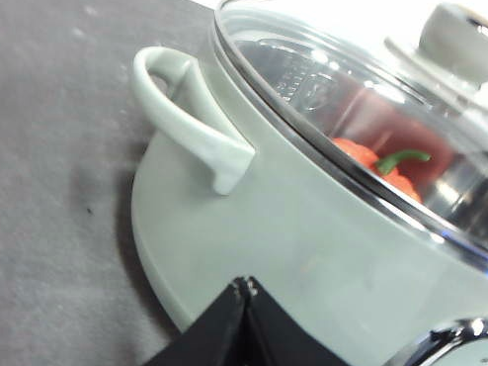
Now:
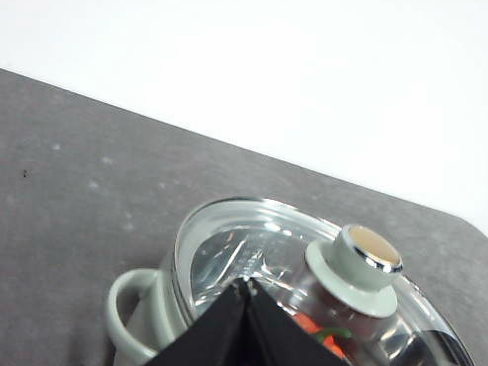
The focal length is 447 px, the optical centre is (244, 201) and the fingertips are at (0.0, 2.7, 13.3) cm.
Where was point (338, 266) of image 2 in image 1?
[434, 50]
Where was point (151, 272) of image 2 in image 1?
[182, 56]
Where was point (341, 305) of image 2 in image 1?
[435, 98]
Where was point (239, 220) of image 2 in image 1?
[281, 38]
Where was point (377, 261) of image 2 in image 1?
out of view
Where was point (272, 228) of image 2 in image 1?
[318, 58]
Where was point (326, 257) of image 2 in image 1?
[413, 48]
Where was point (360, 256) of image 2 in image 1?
[471, 25]
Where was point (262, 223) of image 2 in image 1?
[308, 49]
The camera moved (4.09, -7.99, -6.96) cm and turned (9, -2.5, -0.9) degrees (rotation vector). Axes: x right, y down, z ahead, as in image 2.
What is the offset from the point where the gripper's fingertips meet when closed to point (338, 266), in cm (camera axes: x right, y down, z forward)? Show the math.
Match in image 1: (434, 50)
Lens distortion: small
Without the rotation = (434, 50) rotated by (-9, 2.5, 0.9) degrees = (451, 126)
Shift in y = 126 - 266 = -140 px
Pixels from centre = 126 - 201 = -75 px
Depth = (focal length * move down - pixels from centre * move ahead) / shift = (447 * (-7.99) - (-75) * (-6.96)) / (-140) = (-3571.53 - 522) / (-140) = -4093.53 / (-140) = 29.2 cm
Right of the camera = (x - centre x) * depth / focal length = (338 - 244) * 29.2 / 447 = 6.1 cm
Down from the camera = (y - centre y) * depth / focal length = (266 - 201) * 29.2 / 447 = 4.2 cm
From the fingertips = (right, down, depth) - fingertips = (6.1, 4.2, 29.2) - (0.0, 2.7, 13.3) = (6.1, 1.5, 15.9) cm
Between the fingers? no
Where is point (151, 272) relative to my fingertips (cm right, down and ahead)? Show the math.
Match in image 1: (182, 56)
Lens distortion: small
Without the rotation = (182, 56) rotated by (-9, 2.5, 0.9) degrees = (205, 130)
Shift in y = 130 - 272 = -142 px
Pixels from centre = 130 - 201 = -71 px
Depth = (focal length * move down - pixels from centre * move ahead) / shift = (447 * (-7.99) - (-71) * (-6.96)) / (-142) = (-3571.53 - 494.16) / (-142) = -4065.69 / (-142) = 28.6 cm
Right of the camera = (x - centre x) * depth / focal length = (151 - 244) * 28.6 / 447 = -6.0 cm
Down from the camera = (y - centre y) * depth / focal length = (272 - 201) * 28.6 / 447 = 4.5 cm
From the fingertips = (right, down, depth) - fingertips = (-6.0, 4.5, 28.6) - (0.0, 2.7, 13.3) = (-6.0, 1.8, 15.3) cm
Between the fingers? no
